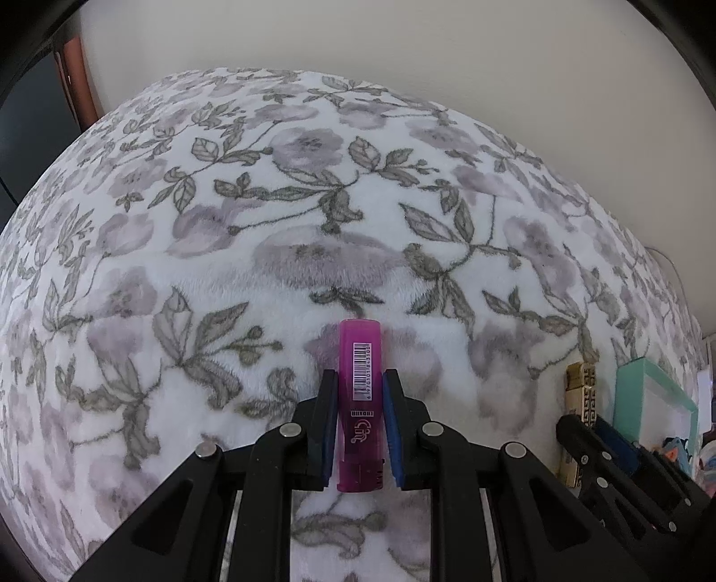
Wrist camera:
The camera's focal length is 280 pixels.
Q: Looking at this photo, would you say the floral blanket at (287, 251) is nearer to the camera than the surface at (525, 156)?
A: Yes.
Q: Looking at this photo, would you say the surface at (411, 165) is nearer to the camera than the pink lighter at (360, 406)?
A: No.
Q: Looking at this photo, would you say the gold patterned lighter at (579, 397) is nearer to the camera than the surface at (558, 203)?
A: Yes.
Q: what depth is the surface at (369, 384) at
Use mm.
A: That's 120 millimeters.
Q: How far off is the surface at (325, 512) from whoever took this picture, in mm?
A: The camera is 102 millimeters from the surface at (325, 512).
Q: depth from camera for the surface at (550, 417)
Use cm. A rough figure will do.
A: I'd estimate 13 centimeters.
